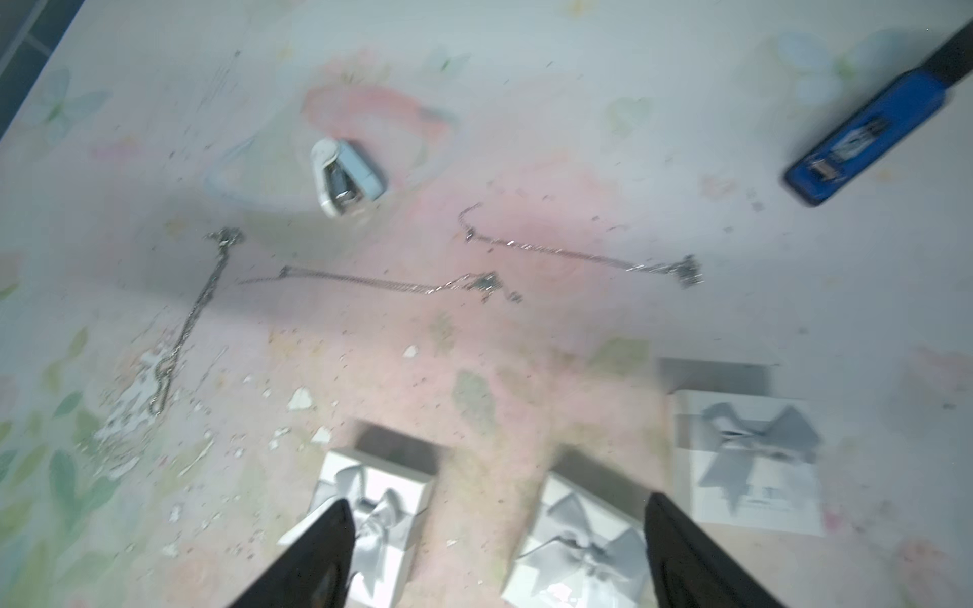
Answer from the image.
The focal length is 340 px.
How far from the tips of my gripper is the bow located at <788, 442> in mm?
=> 213 millimetres
State whether the white box located at <609, 522> appears left or right of the gripper.
=> Right
From where this photo was taken, how far away is the white box located at <609, 522> in mm?
=> 211 millimetres
What vertical jog, in the end effector's frame, puts the fingertips in line with the white box located at <609, 522> in mm?
=> Down: 114 millimetres
